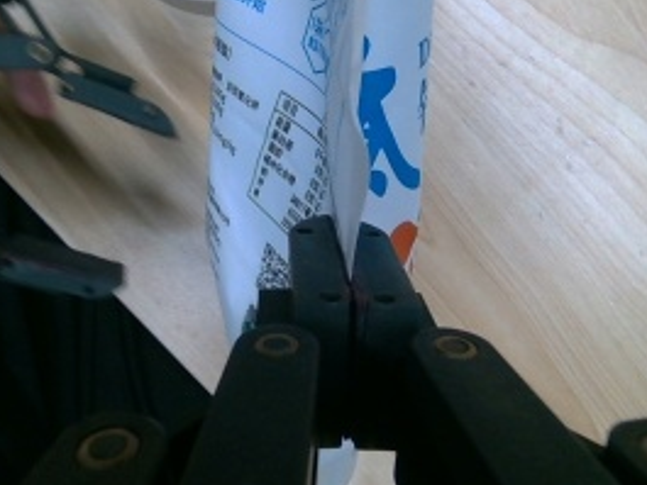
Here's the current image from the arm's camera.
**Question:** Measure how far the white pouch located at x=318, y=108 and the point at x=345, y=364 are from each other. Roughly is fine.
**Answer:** 3 in

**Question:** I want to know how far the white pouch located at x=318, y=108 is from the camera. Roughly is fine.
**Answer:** 5 in

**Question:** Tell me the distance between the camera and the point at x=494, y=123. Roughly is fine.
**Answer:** 10 in

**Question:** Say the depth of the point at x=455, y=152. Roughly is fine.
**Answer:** 10 in

